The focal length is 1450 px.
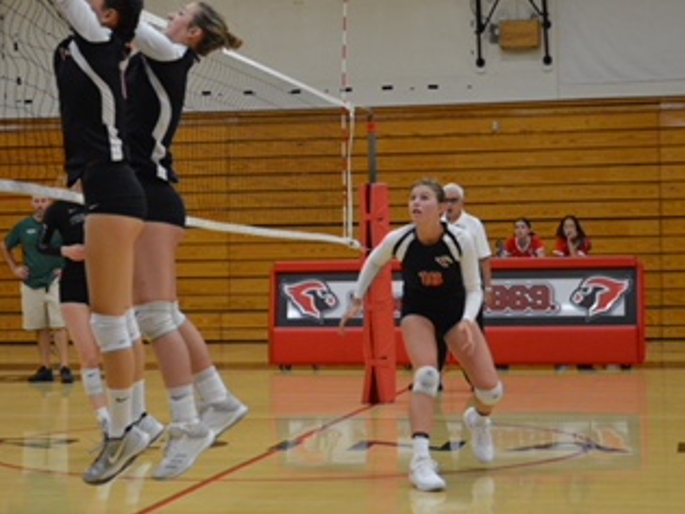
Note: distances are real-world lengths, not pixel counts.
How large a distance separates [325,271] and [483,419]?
7.05 m

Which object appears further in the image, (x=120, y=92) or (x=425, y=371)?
(x=425, y=371)

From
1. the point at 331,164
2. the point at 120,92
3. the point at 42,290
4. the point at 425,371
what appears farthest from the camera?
the point at 331,164

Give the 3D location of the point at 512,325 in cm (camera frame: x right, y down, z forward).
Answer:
(183, 74, 1574)

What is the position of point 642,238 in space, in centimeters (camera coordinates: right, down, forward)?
(405, -25, 1976)

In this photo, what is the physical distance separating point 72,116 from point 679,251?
49.3ft

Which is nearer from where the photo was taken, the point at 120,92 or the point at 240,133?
the point at 120,92

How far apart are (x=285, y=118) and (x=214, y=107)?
3.43ft

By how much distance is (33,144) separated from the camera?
19.7m

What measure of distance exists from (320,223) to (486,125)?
298 cm

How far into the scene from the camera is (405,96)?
793 inches

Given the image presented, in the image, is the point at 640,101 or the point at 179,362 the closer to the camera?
the point at 179,362

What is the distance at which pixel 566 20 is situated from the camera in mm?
19678

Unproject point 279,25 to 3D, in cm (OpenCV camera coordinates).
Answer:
(-89, -326, 2035)

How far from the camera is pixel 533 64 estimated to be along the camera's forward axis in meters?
19.8

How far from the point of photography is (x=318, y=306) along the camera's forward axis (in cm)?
1615

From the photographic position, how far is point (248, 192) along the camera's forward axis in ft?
62.8

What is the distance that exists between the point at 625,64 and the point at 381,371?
868 centimetres

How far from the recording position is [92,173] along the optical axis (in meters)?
5.73

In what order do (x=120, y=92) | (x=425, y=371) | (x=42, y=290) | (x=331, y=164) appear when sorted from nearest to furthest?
(x=120, y=92) < (x=425, y=371) < (x=42, y=290) < (x=331, y=164)

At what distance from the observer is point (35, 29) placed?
20.1 metres

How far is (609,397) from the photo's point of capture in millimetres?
13044

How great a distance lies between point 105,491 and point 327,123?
39.7 feet
